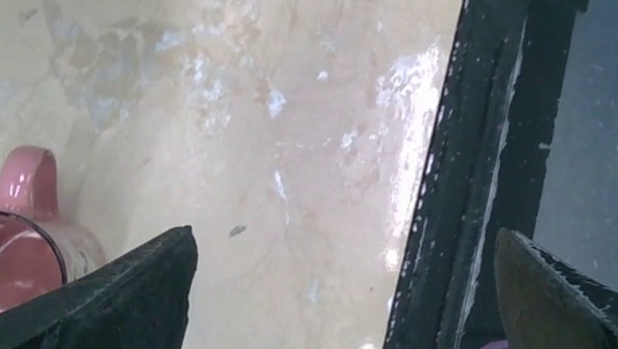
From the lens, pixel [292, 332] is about 47.5 centimeters away.
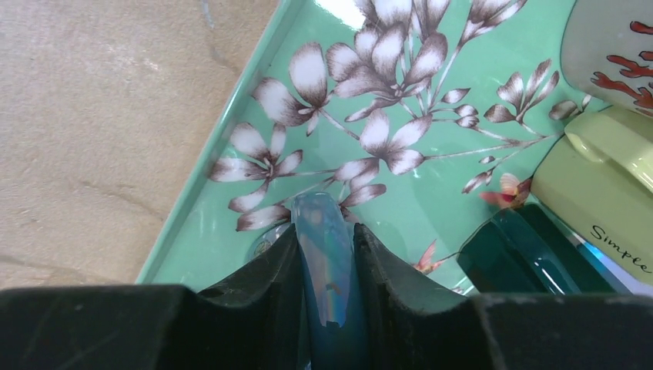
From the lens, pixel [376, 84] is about 14.9 centimeters away.
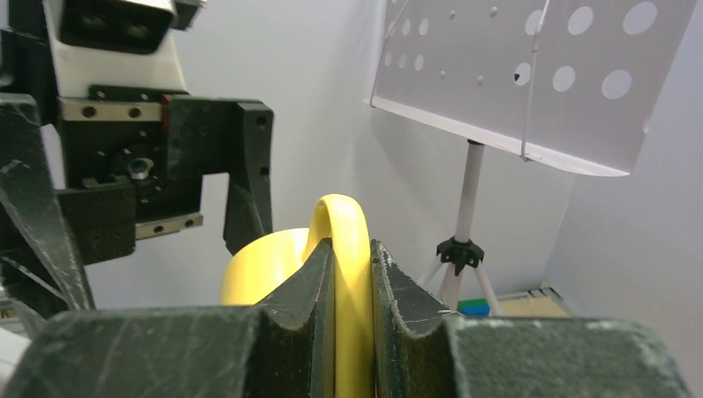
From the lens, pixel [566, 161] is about 28.1 centimeters away.
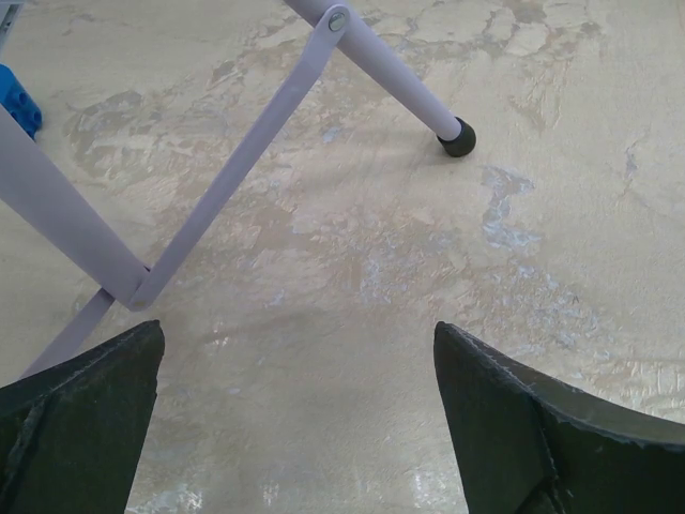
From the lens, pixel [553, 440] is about 7.6 centimeters away.
